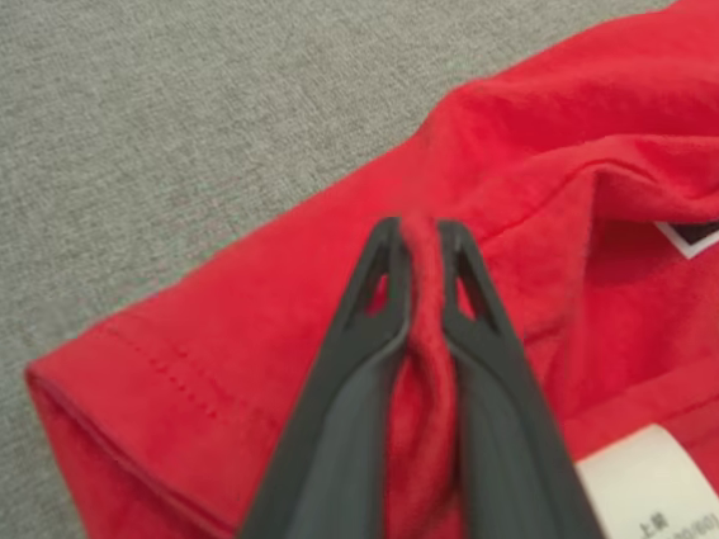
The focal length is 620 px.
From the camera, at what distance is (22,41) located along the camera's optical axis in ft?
0.556

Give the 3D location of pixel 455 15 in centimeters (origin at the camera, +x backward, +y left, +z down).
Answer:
(-19.3, -3.1, -8.0)

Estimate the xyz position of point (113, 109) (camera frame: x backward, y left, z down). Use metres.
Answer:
(-0.160, 0.062, -0.040)

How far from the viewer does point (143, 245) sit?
0.465 feet

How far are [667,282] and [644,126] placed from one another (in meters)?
0.039

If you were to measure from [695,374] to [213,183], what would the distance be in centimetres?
11.5

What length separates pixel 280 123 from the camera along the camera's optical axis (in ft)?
0.536

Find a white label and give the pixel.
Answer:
(668, 532)

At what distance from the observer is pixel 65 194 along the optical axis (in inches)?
5.75

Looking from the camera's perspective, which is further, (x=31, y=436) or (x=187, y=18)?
(x=187, y=18)

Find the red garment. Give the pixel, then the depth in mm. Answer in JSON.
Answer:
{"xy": [706, 113], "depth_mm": 149}

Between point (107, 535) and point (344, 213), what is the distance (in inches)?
2.88

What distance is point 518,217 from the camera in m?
0.134

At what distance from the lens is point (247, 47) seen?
0.578 ft

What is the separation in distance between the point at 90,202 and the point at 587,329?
114mm

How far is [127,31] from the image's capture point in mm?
175

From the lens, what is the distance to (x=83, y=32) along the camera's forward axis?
0.173 m

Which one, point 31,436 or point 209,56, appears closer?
point 31,436
